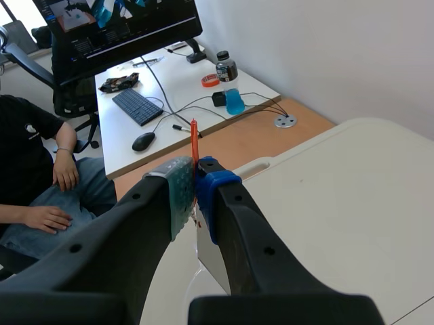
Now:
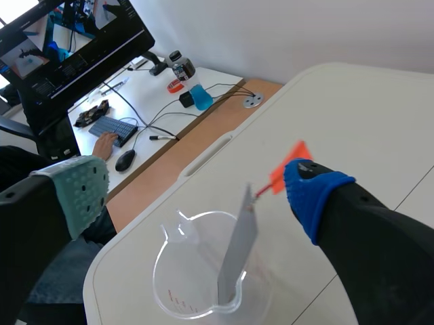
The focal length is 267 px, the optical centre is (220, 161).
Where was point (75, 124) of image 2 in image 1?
[100, 88]
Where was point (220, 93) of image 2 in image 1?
[254, 103]
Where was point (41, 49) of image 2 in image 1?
[90, 6]
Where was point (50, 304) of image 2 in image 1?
[31, 257]
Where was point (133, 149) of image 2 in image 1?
[153, 133]
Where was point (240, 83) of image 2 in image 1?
[275, 99]
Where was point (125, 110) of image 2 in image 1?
[153, 89]
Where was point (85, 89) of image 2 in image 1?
[122, 58]
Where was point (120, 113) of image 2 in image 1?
[148, 91]
